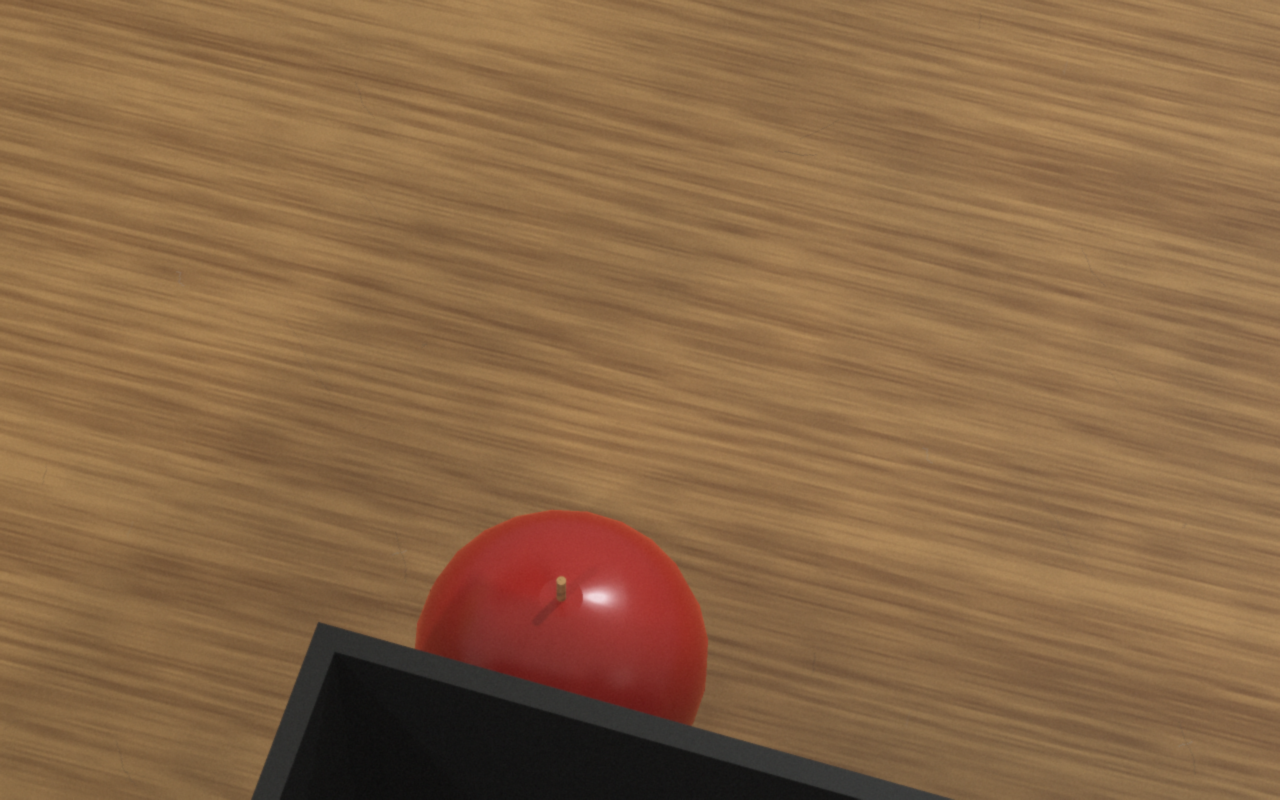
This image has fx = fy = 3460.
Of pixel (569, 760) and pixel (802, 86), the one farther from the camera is pixel (802, 86).
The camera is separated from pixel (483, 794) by 91.5 cm.
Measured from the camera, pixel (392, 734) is 89.8 cm away.
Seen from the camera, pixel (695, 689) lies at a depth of 93.9 cm.
